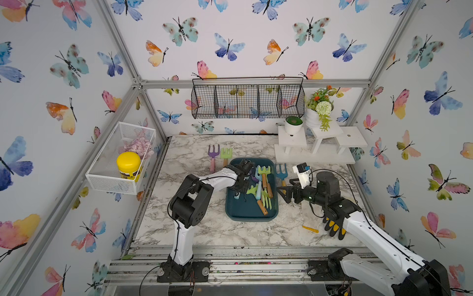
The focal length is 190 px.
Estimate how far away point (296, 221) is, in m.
0.89
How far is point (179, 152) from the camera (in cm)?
117.3
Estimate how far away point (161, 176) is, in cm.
104.7
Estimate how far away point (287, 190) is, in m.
0.69
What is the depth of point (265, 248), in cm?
83.7
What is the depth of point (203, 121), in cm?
119.2
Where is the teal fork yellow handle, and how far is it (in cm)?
(283, 175), 105.5 cm
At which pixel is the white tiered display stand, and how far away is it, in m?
(331, 145), 1.195 m
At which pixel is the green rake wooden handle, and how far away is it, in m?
(263, 170), 1.046 m
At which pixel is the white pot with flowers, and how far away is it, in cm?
(319, 110), 83.2 cm
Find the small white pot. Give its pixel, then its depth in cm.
(293, 125), 95.7 cm
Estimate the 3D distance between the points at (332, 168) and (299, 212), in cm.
36.1
